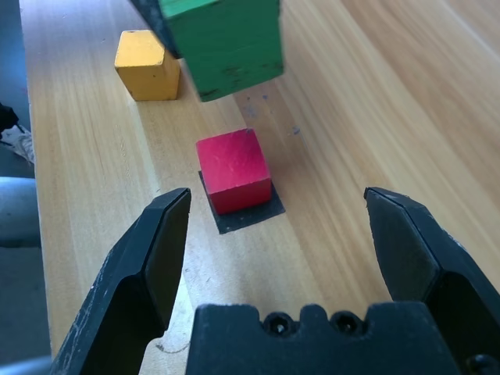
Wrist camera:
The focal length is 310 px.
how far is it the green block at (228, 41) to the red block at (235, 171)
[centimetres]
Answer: 9.1 centimetres.
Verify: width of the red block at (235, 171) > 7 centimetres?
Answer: No.
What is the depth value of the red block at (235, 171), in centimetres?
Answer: 20.1 centimetres.
